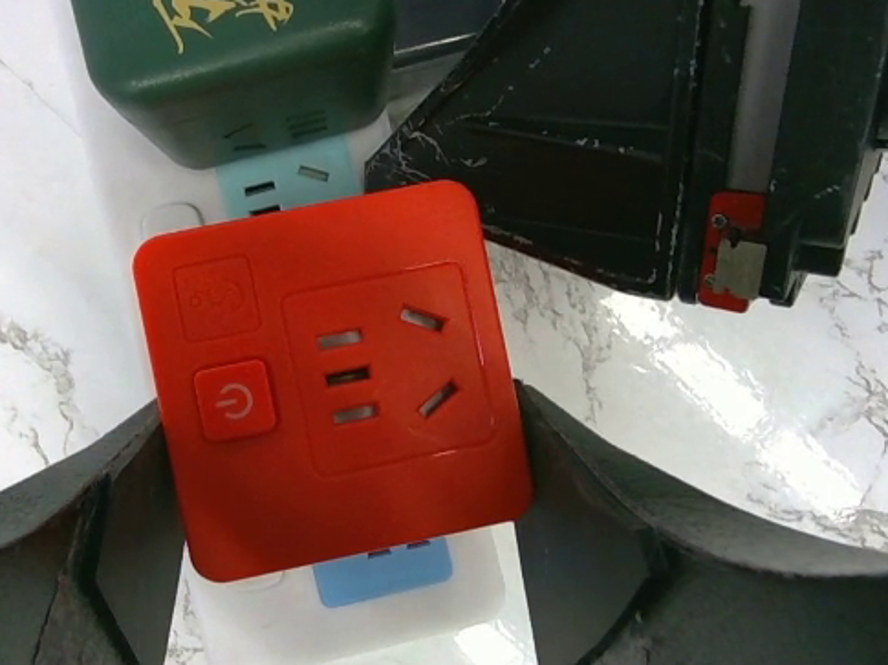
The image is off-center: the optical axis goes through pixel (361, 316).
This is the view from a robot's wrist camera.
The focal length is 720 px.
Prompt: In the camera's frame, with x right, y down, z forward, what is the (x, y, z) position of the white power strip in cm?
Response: 0.5, 9.6, 21.2

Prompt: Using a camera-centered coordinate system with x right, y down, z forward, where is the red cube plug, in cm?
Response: -0.4, 0.9, 11.8

